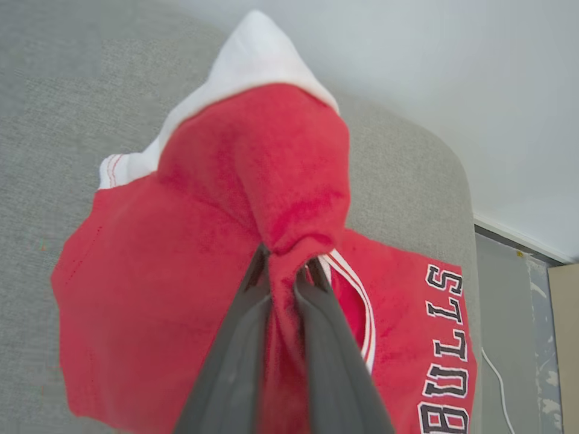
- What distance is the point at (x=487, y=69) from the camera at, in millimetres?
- 450 mm
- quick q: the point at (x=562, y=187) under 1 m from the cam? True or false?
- true
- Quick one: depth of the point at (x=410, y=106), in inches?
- 21 in
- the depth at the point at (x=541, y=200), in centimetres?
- 69 cm
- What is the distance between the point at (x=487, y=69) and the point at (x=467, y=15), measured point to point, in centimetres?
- 10 cm
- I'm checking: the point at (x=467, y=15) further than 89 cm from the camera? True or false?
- false
